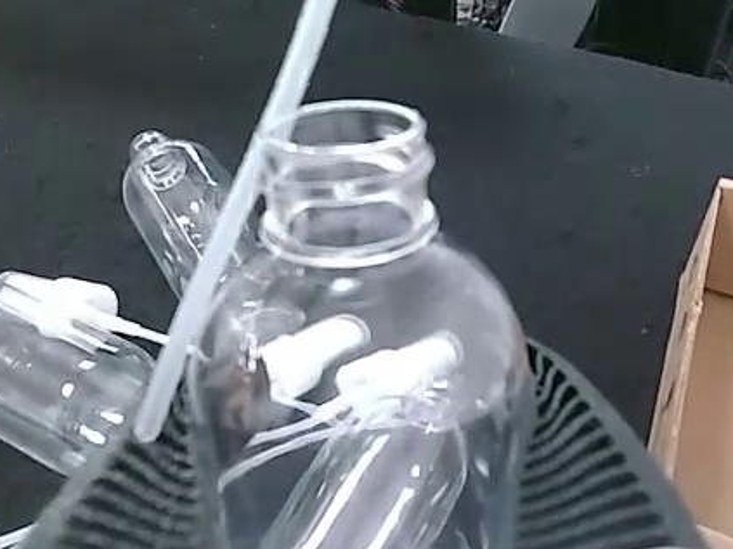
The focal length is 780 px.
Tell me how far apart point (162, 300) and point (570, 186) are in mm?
193

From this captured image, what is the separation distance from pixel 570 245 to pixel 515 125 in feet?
0.301

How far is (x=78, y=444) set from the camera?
25.2 cm

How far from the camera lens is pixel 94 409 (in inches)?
10.21

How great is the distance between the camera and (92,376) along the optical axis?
0.878ft

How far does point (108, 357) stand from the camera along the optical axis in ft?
0.893

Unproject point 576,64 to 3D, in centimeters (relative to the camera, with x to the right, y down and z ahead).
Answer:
(12.2, -12.2, 44.7)

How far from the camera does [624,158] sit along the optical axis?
0.383 meters

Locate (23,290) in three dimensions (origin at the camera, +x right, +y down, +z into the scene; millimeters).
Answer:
(-122, 5, 290)

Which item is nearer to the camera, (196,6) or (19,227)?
(19,227)

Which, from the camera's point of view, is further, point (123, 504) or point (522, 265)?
point (522, 265)

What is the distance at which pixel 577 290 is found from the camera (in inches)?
12.75

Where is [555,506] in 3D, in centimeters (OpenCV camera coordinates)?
(2.2, 2.7, 9.4)

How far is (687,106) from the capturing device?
415 mm

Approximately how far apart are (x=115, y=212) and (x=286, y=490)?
26.5 cm

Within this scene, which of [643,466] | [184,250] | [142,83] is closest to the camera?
[643,466]

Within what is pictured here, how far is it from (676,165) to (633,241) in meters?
0.065

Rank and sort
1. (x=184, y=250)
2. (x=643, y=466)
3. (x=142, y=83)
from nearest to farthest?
(x=643, y=466), (x=184, y=250), (x=142, y=83)

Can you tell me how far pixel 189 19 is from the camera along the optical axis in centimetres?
47.2

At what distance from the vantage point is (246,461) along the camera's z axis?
0.105 m

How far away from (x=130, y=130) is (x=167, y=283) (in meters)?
0.113

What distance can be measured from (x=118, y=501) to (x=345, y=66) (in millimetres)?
381

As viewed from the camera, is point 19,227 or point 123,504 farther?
point 19,227
